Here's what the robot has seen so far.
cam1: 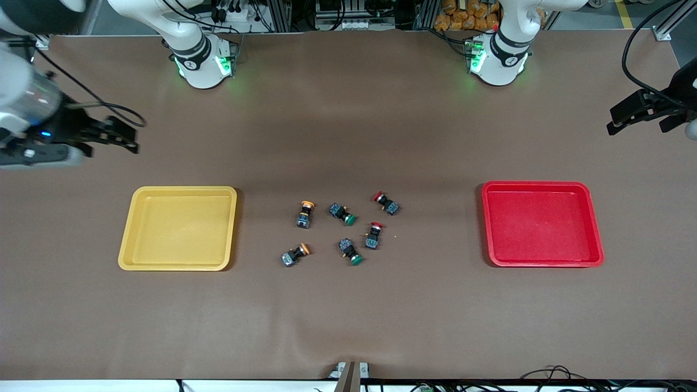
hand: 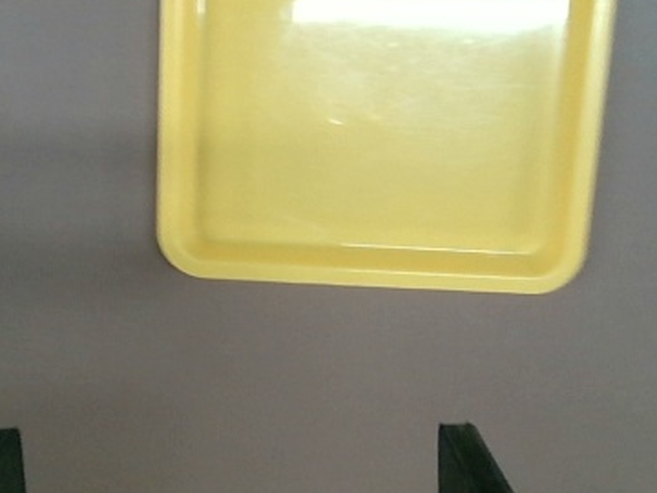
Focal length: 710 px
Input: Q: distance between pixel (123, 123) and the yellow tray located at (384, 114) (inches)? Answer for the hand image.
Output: About 8.2 inches.
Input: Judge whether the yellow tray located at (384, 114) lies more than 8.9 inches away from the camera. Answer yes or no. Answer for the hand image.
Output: Yes.
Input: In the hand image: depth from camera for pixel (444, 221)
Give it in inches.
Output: About 22.9 inches.
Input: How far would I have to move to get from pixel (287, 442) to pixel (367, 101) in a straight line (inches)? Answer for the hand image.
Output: About 11.8 inches.
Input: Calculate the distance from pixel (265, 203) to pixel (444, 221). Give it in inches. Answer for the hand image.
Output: About 5.7 inches.
